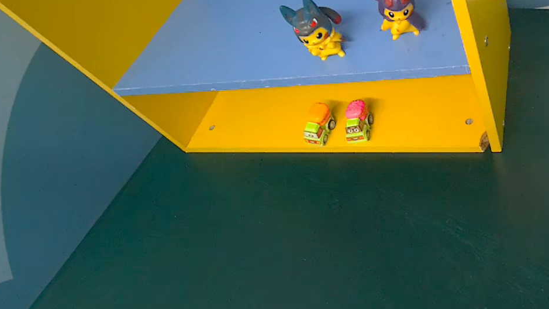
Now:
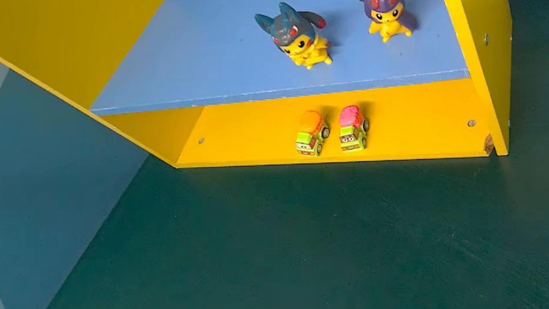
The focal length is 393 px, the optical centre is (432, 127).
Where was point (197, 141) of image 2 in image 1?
[209, 127]
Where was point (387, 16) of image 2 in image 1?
[398, 15]
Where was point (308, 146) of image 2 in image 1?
[315, 135]
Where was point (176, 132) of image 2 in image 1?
[190, 116]
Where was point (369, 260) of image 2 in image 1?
[368, 242]
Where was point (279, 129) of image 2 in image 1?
[288, 118]
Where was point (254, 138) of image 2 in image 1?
[262, 127]
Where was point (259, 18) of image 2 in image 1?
[283, 9]
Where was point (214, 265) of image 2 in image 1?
[219, 242]
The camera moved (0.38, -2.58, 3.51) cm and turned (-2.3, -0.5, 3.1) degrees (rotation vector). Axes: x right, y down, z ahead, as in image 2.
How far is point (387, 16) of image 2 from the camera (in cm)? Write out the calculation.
Match in image 1: (398, 15)
Lens distortion: small, but non-square pixels can throw off triangulation
Depth ≈ 35.8 cm
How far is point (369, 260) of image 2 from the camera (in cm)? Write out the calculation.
Match in image 1: (368, 242)
Lens distortion: small, but non-square pixels can throw off triangulation
Depth ≈ 43.2 cm
